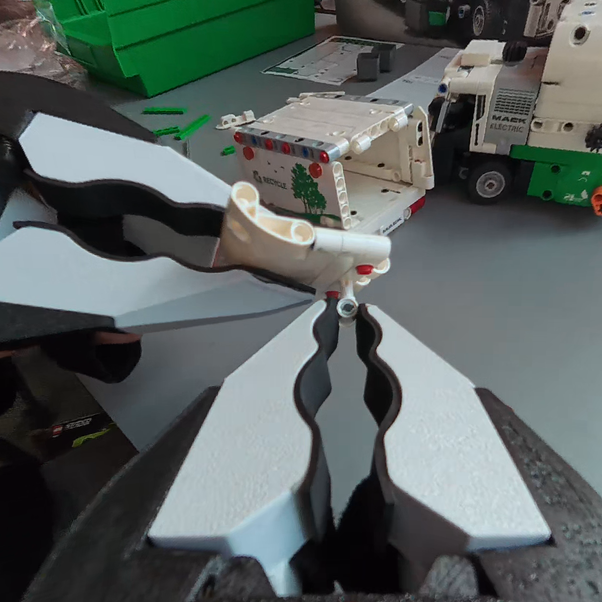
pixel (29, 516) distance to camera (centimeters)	27.9
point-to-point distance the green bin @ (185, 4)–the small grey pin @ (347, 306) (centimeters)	49.0
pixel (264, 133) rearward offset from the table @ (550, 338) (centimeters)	7.6
